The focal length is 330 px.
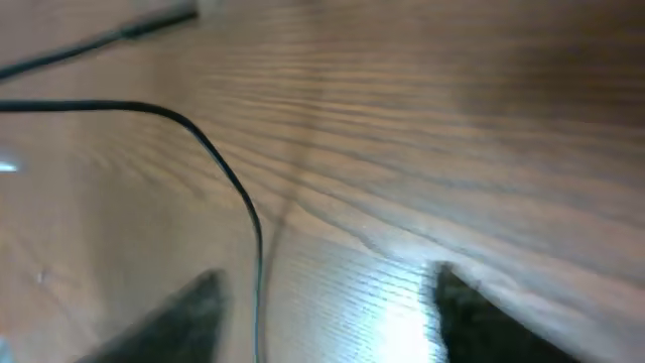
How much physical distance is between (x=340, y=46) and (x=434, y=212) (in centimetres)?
12.1

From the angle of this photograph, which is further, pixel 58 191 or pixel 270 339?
pixel 58 191

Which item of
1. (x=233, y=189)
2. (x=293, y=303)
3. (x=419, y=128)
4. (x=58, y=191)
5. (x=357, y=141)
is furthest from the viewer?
(x=58, y=191)

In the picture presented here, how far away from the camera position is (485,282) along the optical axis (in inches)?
6.69

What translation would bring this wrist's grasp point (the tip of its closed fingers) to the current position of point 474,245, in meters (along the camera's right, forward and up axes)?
(0.082, 0.078, 0.000)

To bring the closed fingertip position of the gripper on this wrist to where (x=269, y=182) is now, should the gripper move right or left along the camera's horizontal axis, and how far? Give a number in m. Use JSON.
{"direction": "left", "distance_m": 0.038}

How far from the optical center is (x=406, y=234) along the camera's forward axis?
7.58 inches

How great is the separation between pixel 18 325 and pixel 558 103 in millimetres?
899

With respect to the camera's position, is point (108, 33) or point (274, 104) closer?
point (274, 104)

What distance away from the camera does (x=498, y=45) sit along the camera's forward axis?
0.534 feet

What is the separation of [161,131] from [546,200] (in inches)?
12.86

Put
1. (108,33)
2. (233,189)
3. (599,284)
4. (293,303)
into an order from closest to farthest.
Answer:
(599,284)
(293,303)
(233,189)
(108,33)

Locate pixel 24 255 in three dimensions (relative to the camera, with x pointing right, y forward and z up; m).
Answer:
(-0.542, 0.596, -0.139)

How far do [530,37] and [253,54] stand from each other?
0.186m

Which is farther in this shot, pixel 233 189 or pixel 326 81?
pixel 233 189

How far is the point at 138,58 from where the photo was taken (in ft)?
1.152

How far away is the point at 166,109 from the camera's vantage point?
1.060ft

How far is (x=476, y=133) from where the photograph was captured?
17.0 cm

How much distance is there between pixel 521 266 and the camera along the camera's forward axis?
0.526 ft

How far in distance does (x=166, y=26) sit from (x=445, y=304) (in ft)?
1.148

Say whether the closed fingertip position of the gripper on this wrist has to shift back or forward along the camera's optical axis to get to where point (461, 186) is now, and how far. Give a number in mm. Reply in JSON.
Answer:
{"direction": "forward", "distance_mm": 80}

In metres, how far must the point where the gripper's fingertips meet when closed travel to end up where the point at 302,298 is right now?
0.152

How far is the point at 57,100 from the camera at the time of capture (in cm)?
47.9

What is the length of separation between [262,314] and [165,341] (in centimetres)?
21.2

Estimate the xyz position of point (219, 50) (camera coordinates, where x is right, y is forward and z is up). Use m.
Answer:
(-0.085, 0.278, 0.110)

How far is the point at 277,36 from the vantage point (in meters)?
0.242

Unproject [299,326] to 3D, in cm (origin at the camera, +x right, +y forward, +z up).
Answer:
(-1.4, 24.0, -10.8)
